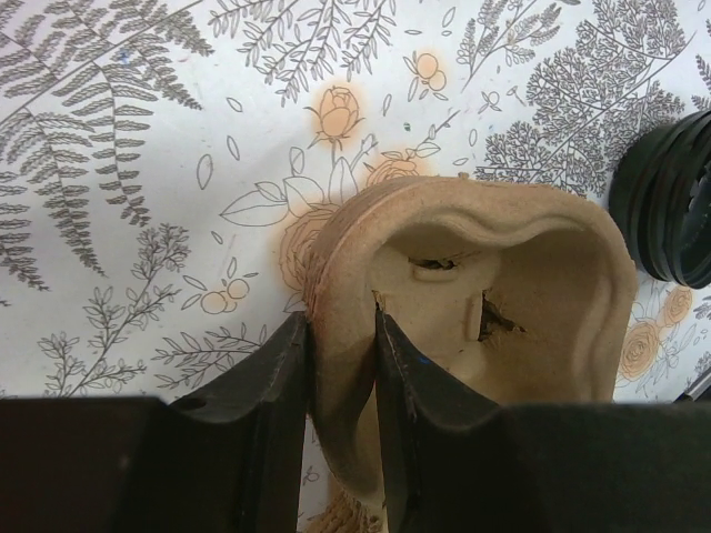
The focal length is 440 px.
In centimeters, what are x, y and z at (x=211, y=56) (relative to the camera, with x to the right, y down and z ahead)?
(-4.7, -7.4, 14.9)

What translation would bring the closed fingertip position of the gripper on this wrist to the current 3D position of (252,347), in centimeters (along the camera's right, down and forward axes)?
(-3.7, 1.3, 2.8)

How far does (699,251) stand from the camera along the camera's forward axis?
0.739 ft

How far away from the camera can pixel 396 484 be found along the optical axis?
8.1 cm

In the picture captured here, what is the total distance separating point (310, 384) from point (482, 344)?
86mm

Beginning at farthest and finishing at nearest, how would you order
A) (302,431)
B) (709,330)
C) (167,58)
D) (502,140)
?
1. (709,330)
2. (502,140)
3. (167,58)
4. (302,431)

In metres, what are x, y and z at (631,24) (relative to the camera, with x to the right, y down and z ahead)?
(0.142, -0.122, 0.215)

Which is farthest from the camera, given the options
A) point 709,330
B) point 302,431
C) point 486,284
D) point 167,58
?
point 709,330

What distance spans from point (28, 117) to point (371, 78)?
4.68 inches

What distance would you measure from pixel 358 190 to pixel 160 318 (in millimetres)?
92

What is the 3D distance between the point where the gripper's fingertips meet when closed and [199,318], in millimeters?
58

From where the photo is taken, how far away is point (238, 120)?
0.157 m

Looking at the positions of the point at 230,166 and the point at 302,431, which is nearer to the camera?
the point at 302,431

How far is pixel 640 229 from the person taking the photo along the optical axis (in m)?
0.216

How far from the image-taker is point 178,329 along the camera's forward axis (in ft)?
0.541

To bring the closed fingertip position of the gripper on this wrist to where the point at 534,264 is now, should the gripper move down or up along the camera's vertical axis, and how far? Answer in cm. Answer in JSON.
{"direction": "up", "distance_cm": 2.0}

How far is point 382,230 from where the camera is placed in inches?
4.49

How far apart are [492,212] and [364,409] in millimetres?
70

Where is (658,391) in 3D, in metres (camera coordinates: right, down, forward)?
(0.211, 0.082, 0.291)

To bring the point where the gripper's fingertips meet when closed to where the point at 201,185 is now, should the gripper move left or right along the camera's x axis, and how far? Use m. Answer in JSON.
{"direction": "left", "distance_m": 0.051}

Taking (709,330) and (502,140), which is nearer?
(502,140)

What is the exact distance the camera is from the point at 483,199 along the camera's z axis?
121 mm

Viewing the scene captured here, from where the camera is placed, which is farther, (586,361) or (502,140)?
(502,140)

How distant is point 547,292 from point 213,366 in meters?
0.130

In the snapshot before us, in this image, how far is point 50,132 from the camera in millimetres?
137

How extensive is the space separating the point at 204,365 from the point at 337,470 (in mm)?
71

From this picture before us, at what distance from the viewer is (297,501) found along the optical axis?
0.110m
